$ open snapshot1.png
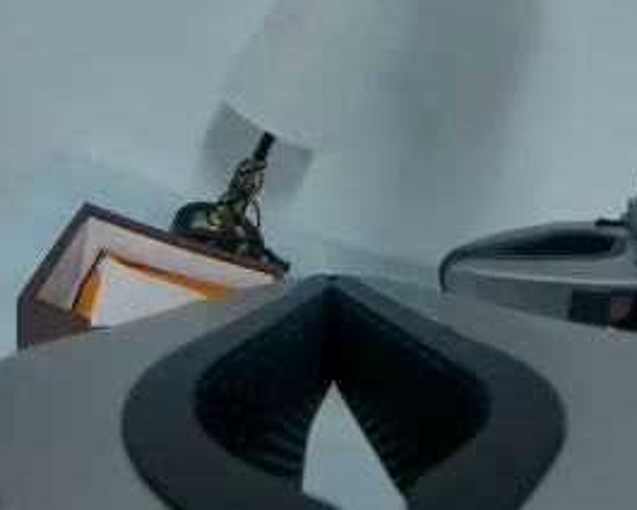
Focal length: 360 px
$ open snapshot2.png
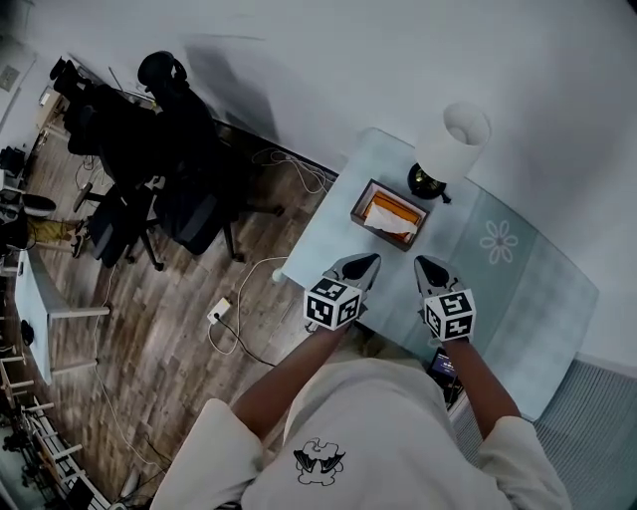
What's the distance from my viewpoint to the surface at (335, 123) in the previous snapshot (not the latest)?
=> around 0.365 meters
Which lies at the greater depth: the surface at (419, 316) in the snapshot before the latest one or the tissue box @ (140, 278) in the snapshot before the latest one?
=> the tissue box @ (140, 278) in the snapshot before the latest one
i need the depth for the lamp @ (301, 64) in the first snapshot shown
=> around 0.311 meters
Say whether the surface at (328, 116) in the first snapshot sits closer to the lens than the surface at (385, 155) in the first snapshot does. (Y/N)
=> Y
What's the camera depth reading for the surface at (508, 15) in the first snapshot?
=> around 0.445 meters
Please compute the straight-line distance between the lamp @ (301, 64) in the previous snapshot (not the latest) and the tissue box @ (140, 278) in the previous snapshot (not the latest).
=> around 0.238 meters
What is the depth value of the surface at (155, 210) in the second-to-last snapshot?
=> around 0.498 meters
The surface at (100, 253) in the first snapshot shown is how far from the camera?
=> around 0.319 meters
